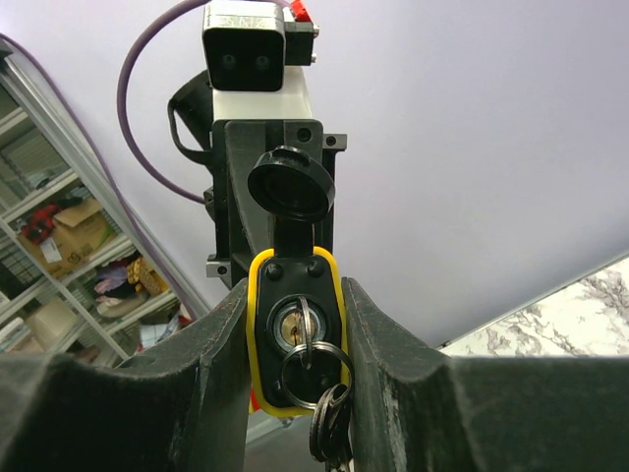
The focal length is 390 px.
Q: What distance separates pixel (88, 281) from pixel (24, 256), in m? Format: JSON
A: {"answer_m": 0.387}
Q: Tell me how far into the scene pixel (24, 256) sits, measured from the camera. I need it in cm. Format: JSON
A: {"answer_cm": 213.4}
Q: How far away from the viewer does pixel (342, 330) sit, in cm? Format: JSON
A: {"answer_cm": 12.4}
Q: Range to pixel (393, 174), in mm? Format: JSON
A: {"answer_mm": 699}
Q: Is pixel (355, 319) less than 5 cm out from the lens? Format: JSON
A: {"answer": false}
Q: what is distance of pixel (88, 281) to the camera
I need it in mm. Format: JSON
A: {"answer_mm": 2148}
